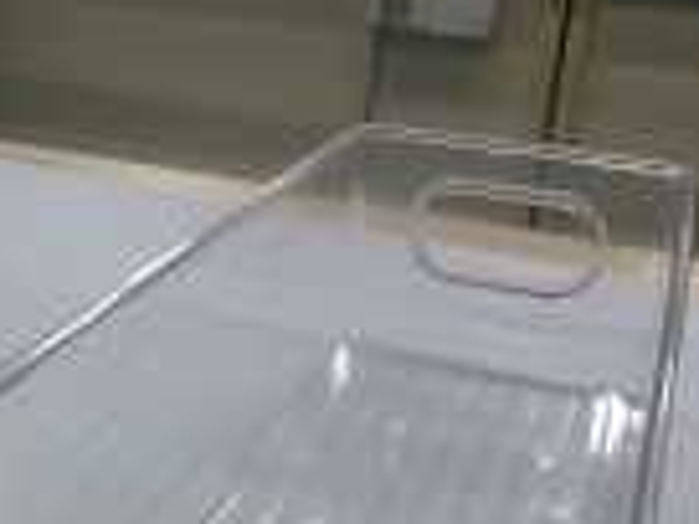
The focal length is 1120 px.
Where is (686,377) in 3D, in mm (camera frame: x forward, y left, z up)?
(369, -106, -38)

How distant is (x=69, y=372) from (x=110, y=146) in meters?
1.587

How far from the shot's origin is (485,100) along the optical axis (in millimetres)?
1568

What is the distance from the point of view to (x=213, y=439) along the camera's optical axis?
0.265 meters

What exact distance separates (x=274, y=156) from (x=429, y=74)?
0.831 feet

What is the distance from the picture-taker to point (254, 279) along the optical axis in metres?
0.273

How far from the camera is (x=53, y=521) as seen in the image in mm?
190

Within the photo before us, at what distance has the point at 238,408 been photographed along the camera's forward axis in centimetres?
28.1

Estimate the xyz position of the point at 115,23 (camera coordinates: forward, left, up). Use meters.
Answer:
(1.658, 0.349, 0.351)

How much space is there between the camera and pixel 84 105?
5.628 ft

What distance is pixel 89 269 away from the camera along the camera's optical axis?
0.412 m

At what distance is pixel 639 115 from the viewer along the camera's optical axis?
153.4cm

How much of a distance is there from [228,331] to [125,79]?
148.6cm

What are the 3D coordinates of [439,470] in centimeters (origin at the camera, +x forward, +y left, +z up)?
(29.8, -2.3, -5.6)

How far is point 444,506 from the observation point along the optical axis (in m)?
0.282
